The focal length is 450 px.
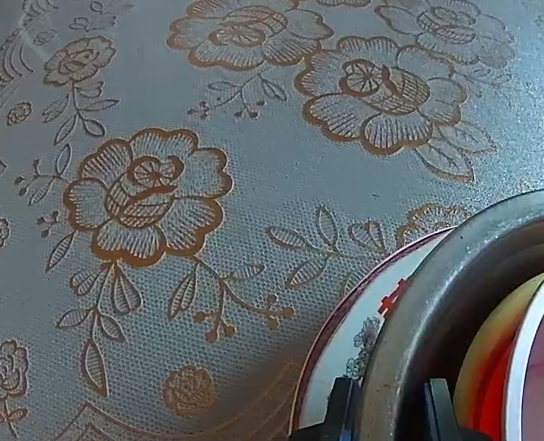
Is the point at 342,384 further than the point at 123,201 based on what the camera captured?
No

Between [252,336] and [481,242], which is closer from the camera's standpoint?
[481,242]

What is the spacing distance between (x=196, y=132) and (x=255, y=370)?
0.135m

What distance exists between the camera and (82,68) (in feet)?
0.936

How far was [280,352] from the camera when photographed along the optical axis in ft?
0.610

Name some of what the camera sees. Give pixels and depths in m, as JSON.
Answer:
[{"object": "table", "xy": [174, 127], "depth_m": 0.253}]

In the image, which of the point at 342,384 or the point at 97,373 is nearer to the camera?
the point at 342,384

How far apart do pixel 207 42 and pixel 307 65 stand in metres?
0.073

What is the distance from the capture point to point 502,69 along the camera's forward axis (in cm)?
29.2

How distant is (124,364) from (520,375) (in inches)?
6.21

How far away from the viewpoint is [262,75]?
0.905 feet

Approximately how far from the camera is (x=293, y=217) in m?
0.221

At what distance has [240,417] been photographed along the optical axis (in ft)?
0.563

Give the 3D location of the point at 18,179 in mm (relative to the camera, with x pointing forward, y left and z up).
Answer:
(237, 152, 27)

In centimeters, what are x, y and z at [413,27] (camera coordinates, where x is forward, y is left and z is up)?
(31.3, -9.9, 15.1)

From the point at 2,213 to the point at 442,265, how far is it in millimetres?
231

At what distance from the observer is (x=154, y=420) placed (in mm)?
171

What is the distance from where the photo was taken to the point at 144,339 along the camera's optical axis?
189 mm
